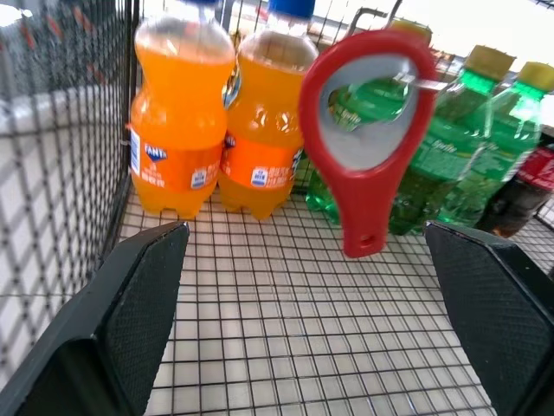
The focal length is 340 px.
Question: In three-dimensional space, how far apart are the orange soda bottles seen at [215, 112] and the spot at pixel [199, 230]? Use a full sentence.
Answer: A string stretched from the orange soda bottles seen at [215, 112] to the spot at pixel [199, 230] would measure 92 mm.

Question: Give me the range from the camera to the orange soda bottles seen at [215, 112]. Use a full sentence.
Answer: The distance from the camera to the orange soda bottles seen at [215, 112] comes out to 226 mm.

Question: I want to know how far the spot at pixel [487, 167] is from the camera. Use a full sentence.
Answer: The spot at pixel [487, 167] lies at roughly 302 mm from the camera.

